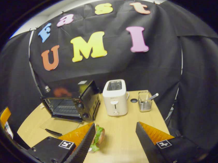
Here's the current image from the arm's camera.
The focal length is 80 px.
width of the white toaster located at (115, 97): 13.4 cm
Euclidean the utensil located at (146, 101)–the white toaster located at (115, 97): 19.7 cm
